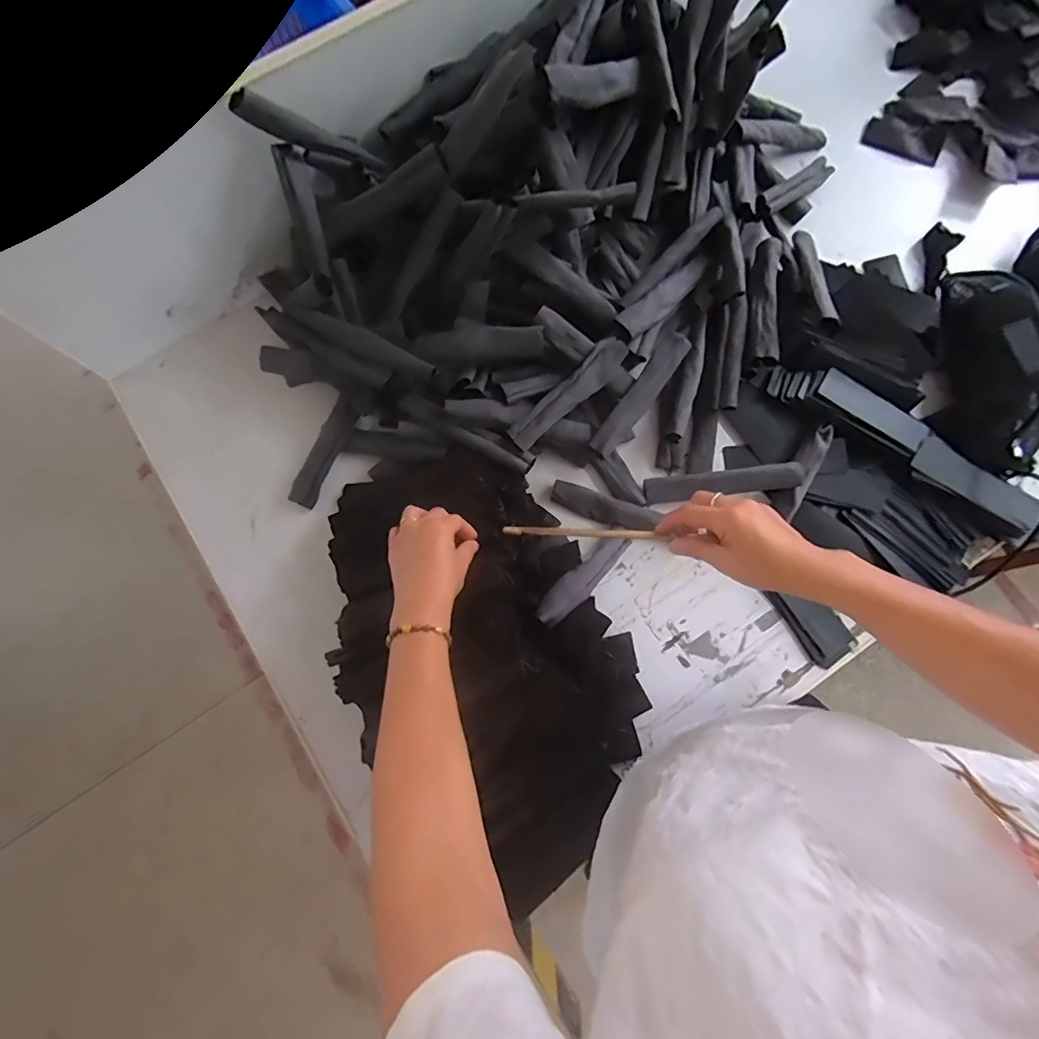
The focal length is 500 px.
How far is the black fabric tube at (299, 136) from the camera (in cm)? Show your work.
Endpoints: (229, 98), (386, 173)
True size ≈ 19.1 cm
Apparent size = √((386 − 229)² + (173 − 98)²) = 174 px
Distance = focal length × true size ÷ apparent size = 500 × 19.1 ÷ 174 = 54.9 cm
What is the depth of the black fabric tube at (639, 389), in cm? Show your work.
Endpoints: (683, 335), (597, 455)
True size ≈ 19.0 cm
Apparent size = √((683 − 597)² + (455 − 335)²) = 148 px
Distance = focal length × true size ÷ apparent size = 500 × 19.0 ÷ 148 = 64.2 cm
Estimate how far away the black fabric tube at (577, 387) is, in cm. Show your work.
Endpoints: (518, 446), (624, 342)
True size ≈ 18.8 cm
Apparent size = √((624 − 518)² + (446 − 342)²) = 148 px
Distance = focal length × true size ÷ apparent size = 500 × 18.8 ÷ 148 = 63.5 cm
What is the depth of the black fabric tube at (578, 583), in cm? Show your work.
Endpoints: (540, 620), (624, 541)
True size ≈ 13.8 cm
Apparent size = √((624 − 540)² + (620 − 541)²) = 115 px
Distance = focal length × true size ÷ apparent size = 500 × 13.8 ÷ 115 = 60.0 cm
